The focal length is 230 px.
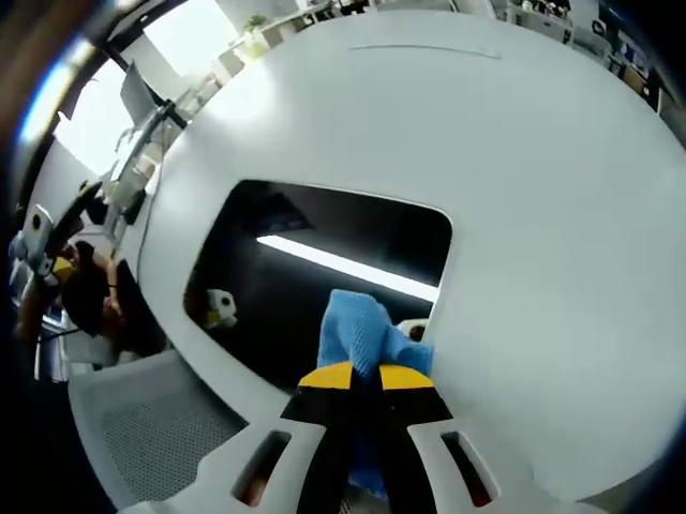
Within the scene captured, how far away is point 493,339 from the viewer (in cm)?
11.6

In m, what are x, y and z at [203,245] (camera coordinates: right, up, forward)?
(-0.166, 0.018, 0.205)

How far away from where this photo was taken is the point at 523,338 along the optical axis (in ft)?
0.361

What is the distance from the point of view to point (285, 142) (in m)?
0.226

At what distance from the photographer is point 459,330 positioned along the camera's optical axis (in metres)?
0.125

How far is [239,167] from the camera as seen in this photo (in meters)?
0.238

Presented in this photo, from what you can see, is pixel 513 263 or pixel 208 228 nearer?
pixel 513 263

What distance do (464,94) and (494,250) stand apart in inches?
7.75

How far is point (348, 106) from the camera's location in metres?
0.221

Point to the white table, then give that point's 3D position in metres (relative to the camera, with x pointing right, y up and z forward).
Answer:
(536, 161), at (0.164, 0.092, 0.141)

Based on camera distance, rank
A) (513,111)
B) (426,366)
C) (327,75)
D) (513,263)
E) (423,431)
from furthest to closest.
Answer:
(327,75) → (513,111) → (513,263) → (426,366) → (423,431)

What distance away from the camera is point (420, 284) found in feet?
0.445

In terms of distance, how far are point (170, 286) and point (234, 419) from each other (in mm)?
180

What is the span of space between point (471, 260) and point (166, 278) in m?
0.337

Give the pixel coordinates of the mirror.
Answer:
[311,273]

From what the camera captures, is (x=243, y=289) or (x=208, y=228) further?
(x=208, y=228)

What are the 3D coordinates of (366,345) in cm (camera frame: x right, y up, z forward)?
(0.5, -4.1, 10.6)

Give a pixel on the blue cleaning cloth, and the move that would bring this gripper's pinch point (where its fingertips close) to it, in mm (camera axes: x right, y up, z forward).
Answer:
(362, 334), offset (-8, 19, -18)

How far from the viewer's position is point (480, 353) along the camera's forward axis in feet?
0.381

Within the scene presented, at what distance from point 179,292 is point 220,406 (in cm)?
13.8
